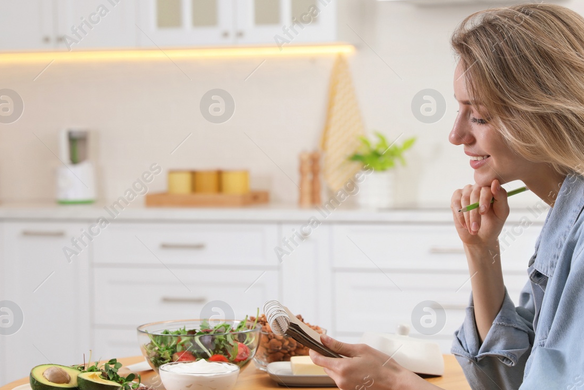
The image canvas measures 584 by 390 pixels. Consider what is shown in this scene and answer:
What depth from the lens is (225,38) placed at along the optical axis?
3.38 metres

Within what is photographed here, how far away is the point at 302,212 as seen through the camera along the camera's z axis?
311 cm

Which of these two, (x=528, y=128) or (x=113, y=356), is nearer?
(x=528, y=128)

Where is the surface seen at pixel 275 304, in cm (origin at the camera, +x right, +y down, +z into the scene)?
(-3, 17, 119)

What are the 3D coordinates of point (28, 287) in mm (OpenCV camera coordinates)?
(-1112, 391, 3379)

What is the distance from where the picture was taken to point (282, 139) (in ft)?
12.2

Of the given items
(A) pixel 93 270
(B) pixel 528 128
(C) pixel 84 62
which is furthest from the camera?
(C) pixel 84 62

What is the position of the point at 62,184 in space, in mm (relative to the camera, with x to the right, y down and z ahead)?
(-1057, -48, 3692)

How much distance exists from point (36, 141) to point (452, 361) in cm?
297

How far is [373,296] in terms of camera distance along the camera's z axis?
9.98 feet

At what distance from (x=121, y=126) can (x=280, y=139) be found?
79 centimetres

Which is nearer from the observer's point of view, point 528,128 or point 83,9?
point 528,128

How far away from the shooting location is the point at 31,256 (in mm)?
3366

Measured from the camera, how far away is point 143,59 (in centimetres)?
382

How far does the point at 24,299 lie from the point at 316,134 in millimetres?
1471

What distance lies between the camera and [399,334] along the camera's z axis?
4.95 feet

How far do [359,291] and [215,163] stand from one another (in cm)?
109

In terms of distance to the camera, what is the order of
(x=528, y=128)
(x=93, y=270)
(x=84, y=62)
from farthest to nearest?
(x=84, y=62)
(x=93, y=270)
(x=528, y=128)

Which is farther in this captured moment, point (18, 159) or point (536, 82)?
point (18, 159)

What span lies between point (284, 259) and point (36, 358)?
3.82 feet

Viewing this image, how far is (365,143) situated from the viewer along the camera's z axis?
3.42 metres

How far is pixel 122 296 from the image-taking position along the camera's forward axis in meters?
3.28

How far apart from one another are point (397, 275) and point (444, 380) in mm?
1629
